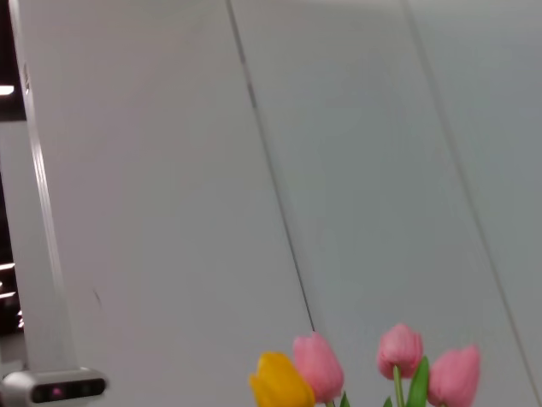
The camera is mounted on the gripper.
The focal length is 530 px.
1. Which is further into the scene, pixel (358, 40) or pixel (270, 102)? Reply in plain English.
I think pixel (270, 102).
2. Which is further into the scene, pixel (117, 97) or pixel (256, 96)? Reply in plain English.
I think pixel (256, 96).
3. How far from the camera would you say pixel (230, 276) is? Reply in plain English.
Looks like 847 mm.
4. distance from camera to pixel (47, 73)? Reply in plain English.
Close to 787 mm.
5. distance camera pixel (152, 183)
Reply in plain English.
I'd estimate 821 mm.
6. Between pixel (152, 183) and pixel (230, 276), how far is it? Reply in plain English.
Straight line: 192 mm.
